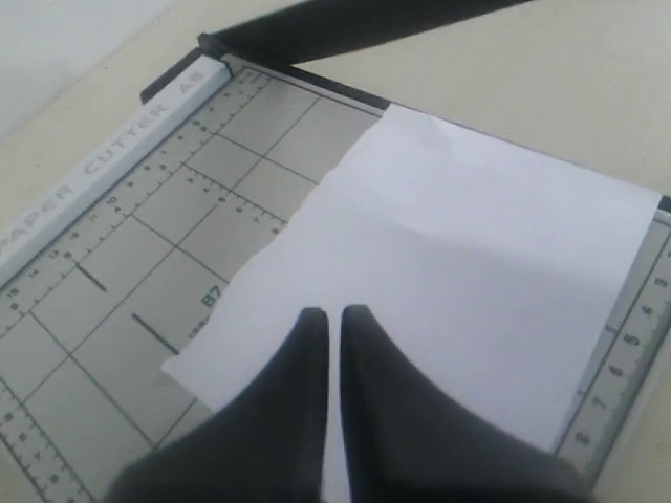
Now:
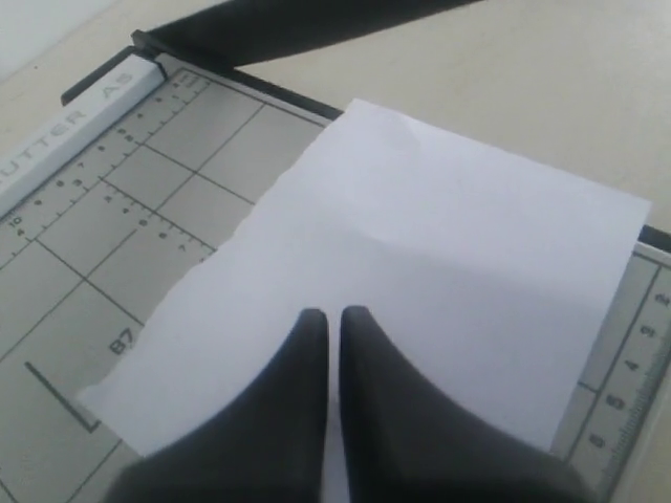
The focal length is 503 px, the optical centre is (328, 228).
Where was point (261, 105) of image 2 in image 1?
[317, 97]
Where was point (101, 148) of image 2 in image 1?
[180, 137]
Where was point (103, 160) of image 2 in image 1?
[183, 148]
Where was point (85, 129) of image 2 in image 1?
[166, 121]
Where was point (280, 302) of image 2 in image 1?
[343, 263]
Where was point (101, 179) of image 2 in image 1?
[182, 164]
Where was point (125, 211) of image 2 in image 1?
[205, 190]
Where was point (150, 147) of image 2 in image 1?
[222, 136]
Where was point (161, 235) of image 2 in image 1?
[238, 210]
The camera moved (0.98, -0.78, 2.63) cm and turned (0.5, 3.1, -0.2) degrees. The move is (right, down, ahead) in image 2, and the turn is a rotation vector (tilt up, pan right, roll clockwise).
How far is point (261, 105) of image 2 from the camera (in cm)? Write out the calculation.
Match in image 1: (317, 97)
Lens distortion: small
Without the rotation = (317, 97) rotated by (-0.5, -3.1, 0.2) degrees = (290, 101)
Parallax in x = 290 - 261 = 29 px
Pixels from centre = 290 - 328 = -38 px
Depth = (focal length * move right - pixels from centre * move ahead) / parallax = (503 * 0.98 - (-38) * 2.63) / 29 = (492.94 - (-99.94)) / 29 = 592.88 / 29 = 20.4 cm
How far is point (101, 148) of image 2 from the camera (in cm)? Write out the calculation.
Match in image 1: (180, 137)
Lens distortion: small
Without the rotation = (180, 137) rotated by (-0.5, -3.1, 0.2) degrees = (150, 139)
Parallax in x = 150 - 101 = 49 px
Pixels from centre = 150 - 328 = -178 px
Depth = (focal length * move right - pixels from centre * move ahead) / parallax = (503 * 0.98 - (-178) * 2.63) / 49 = (492.94 - (-468.14)) / 49 = 961.08 / 49 = 19.6 cm
